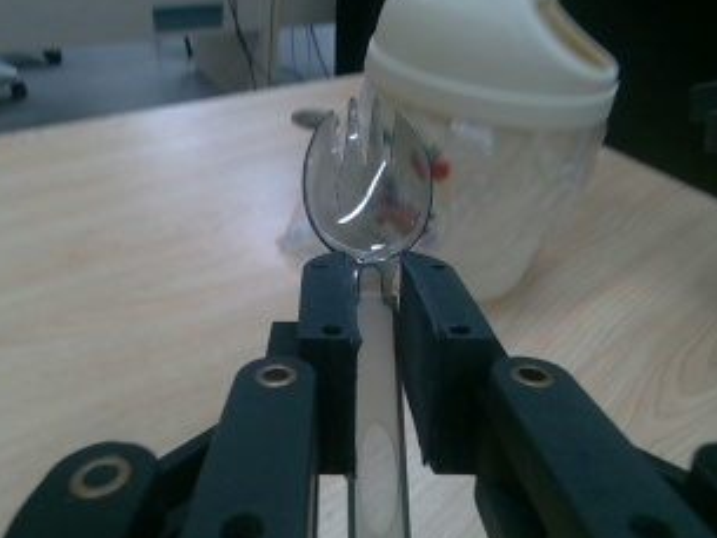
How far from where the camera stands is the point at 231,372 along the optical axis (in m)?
0.263

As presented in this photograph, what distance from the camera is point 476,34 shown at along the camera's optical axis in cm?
23.3

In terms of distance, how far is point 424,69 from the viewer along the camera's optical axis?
0.248m

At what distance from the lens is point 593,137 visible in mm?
273

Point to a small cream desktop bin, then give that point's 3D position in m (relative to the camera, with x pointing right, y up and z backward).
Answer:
(490, 116), at (0.061, 0.072, -0.244)

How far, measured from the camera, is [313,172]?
0.128 meters

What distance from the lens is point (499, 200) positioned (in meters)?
0.277

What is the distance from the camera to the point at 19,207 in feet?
1.105

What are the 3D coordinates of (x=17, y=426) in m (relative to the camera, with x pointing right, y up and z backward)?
(-0.155, -0.072, -0.221)

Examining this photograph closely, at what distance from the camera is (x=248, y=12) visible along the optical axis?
149.2cm

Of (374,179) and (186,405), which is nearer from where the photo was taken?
(374,179)

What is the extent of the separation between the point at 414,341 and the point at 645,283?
0.354 meters

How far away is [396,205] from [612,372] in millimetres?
245

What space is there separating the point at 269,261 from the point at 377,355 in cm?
24.7

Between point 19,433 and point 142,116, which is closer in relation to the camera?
point 19,433

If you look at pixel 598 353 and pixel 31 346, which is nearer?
pixel 31 346

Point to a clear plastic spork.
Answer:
[365,186]

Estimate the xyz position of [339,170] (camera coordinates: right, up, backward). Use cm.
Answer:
(-0.5, 2.5, -12.8)

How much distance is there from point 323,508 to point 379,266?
153mm
